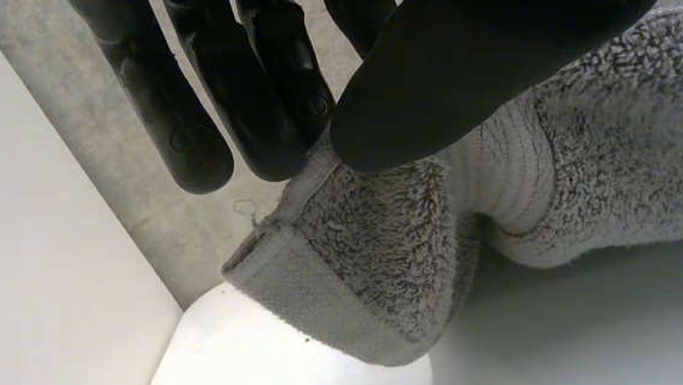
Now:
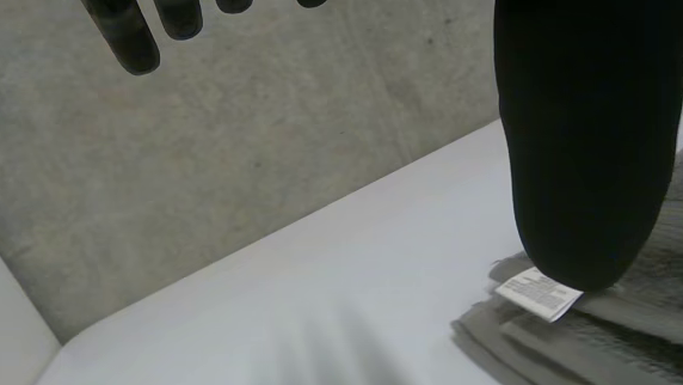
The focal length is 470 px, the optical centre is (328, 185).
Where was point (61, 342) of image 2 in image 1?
[183, 308]
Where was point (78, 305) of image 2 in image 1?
[194, 273]
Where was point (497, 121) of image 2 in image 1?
hidden
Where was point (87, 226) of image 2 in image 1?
[199, 197]
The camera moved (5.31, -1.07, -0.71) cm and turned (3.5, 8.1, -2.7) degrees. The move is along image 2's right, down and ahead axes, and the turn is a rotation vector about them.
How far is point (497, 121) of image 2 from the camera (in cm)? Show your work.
Match in image 1: hidden, so can't triangulate
Depth by eye ~ 72.1 cm
